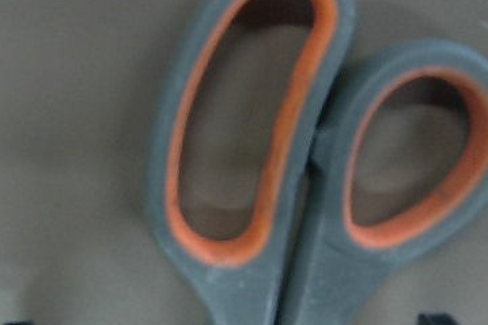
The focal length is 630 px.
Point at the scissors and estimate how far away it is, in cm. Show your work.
Position in the image: (283, 286)
Opposite edges: (164, 90), (391, 272)
Size in pixels = √((391 - 164)² + (272 - 90)²) = 291 px
Real size ≈ 6.5 cm
Depth = focal length · real size / size in pixels = 630 · 6.5 / 291 = 14.1 cm
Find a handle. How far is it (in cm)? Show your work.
Position in the image: (234, 275)
Opposite edges: (150, 155), (296, 192)
Size in pixels = √((296 - 150)² + (192 - 155)²) = 151 px
Real size ≈ 3.3 cm
Depth = focal length · real size / size in pixels = 630 · 3.3 / 151 = 13.8 cm
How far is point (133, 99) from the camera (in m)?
0.14
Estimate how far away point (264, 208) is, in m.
0.14
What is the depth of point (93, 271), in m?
0.15
